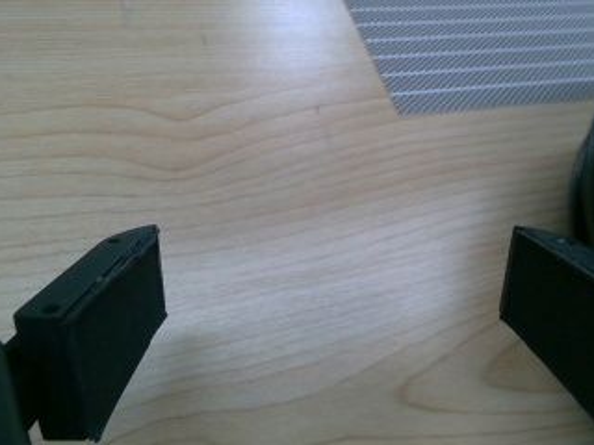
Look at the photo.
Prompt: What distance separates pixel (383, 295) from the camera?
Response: 13.4 cm

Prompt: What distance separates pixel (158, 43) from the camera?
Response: 18.4 cm

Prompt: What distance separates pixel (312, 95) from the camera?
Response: 17.7 cm

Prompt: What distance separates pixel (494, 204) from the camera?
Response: 15.8 cm

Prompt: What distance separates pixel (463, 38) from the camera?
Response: 21.1 cm

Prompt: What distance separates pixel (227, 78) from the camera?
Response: 17.7 cm

